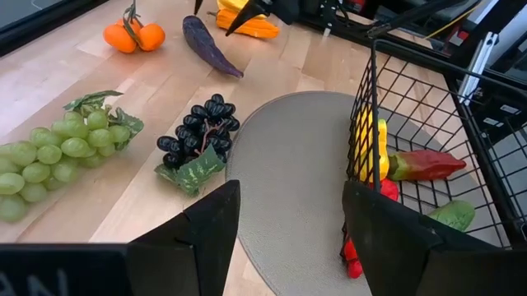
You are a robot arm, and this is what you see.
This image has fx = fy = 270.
How far is the fingertip position from the eggplant seen at 200,40? Measure in inches. Return JSON.
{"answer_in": 15.6}

